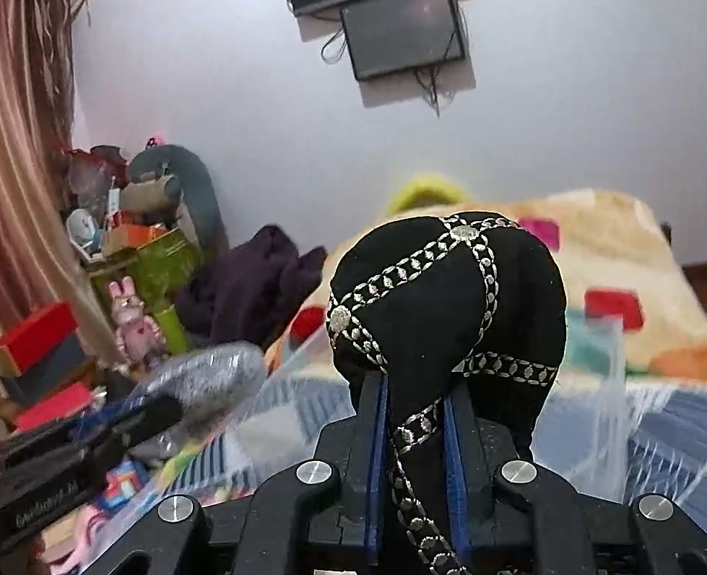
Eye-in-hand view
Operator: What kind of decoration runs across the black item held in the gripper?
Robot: Silvery patterned trim bands
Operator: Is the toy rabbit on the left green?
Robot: No, it's pink.
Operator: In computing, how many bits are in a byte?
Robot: Eight
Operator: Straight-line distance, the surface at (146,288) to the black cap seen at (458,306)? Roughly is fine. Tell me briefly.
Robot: About 1.72 m apart.
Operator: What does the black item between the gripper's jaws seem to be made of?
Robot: Fabric
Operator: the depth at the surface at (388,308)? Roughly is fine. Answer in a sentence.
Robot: I'd say 0.11 m.
